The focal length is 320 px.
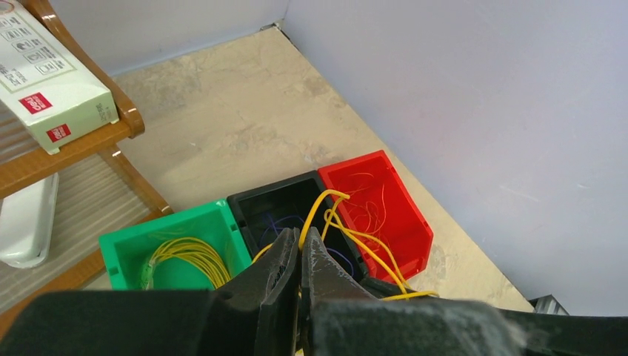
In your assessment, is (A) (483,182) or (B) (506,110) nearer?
(B) (506,110)

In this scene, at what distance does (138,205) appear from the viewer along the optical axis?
38.0 centimetres

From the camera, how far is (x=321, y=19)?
1.941 ft

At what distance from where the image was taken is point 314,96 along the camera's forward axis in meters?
0.578

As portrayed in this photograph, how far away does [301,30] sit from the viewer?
2.075 ft

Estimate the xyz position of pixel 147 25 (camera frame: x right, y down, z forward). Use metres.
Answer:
(-0.231, -0.208, 0.423)

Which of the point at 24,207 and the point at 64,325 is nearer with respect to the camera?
the point at 64,325

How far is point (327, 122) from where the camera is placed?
0.562m

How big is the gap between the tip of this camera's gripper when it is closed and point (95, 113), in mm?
192

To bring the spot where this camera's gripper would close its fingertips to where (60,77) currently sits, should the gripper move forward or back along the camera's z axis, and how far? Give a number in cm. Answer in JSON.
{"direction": "forward", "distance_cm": 7.1}

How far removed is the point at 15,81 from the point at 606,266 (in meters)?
0.706

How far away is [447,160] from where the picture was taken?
557 millimetres

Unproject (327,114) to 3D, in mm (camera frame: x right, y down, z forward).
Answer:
(16, -119, 570)

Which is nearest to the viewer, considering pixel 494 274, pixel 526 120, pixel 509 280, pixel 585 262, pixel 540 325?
pixel 540 325

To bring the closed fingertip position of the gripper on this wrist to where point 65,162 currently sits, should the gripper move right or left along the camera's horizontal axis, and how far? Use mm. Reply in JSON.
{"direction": "left", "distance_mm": 176}

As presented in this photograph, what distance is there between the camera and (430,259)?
51.5 cm

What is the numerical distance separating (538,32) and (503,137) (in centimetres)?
14.6

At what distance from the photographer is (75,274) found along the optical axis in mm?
311

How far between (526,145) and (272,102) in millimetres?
395

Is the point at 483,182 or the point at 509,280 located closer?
the point at 483,182

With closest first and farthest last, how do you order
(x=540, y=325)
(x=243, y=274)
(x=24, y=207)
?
(x=243, y=274) < (x=540, y=325) < (x=24, y=207)

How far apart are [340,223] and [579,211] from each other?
0.359 metres

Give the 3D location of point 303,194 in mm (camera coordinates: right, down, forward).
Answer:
(-20, 17, 412)

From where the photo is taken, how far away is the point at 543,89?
412 millimetres

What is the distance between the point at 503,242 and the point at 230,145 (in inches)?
19.52

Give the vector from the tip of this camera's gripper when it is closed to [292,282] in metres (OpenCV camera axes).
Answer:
(0.000, 0.003, -0.059)

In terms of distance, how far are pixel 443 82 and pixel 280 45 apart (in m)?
0.307
